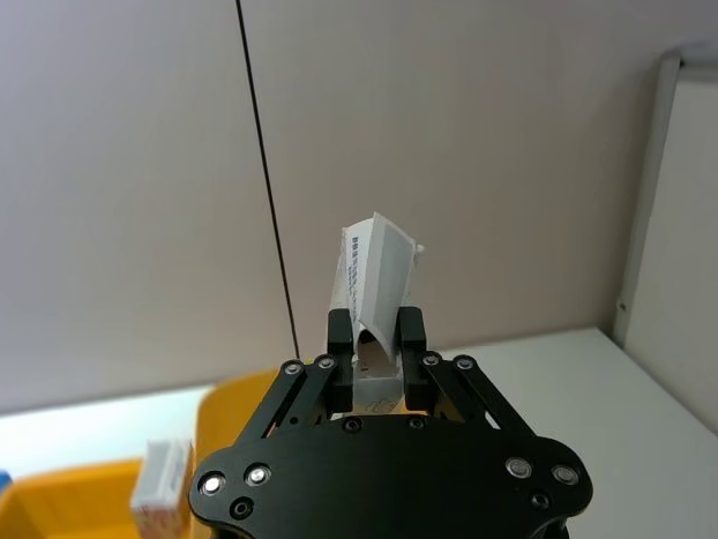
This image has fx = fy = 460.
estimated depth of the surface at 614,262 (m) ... 0.54
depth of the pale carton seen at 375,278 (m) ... 0.17
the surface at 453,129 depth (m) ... 0.45
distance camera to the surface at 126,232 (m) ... 0.46
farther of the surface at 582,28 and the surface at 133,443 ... surface at 133,443
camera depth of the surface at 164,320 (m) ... 0.52
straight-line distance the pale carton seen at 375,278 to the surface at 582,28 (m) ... 0.38
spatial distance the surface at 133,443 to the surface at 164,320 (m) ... 0.14
